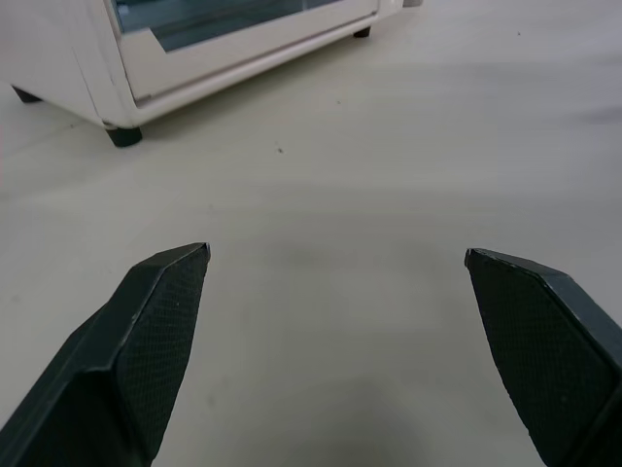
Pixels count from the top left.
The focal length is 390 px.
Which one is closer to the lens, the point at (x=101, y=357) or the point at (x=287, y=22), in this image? The point at (x=101, y=357).
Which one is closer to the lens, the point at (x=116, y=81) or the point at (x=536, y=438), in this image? The point at (x=536, y=438).
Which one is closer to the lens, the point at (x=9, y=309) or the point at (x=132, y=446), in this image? The point at (x=132, y=446).
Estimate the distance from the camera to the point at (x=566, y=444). 63mm.
